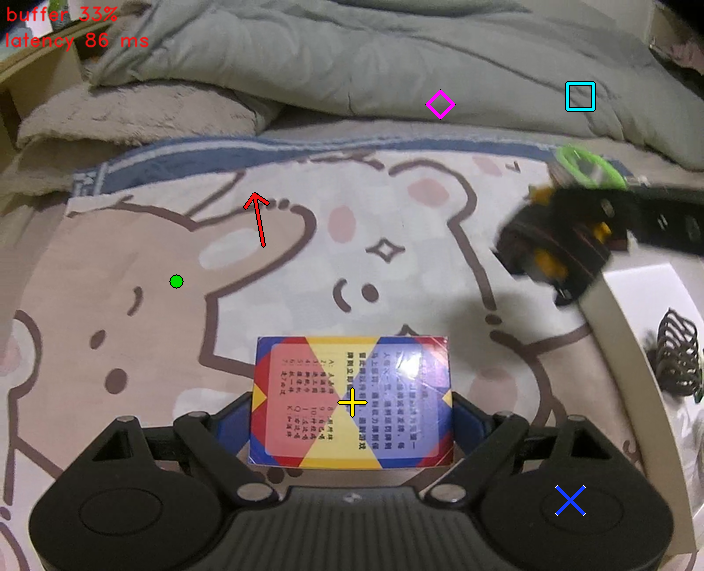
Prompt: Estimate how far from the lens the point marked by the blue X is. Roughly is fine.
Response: about 2 inches

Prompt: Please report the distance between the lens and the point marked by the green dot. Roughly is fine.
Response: about 11 inches

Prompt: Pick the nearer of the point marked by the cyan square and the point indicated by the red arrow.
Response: the point indicated by the red arrow

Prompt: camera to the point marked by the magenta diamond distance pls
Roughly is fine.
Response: about 18 inches

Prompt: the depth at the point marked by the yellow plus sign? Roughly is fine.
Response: about 5 inches

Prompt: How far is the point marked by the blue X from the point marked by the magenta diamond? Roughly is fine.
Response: about 23 inches

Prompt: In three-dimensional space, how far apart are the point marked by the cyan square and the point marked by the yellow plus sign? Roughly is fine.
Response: about 31 inches

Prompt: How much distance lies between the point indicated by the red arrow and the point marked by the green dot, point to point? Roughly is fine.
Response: about 5 inches

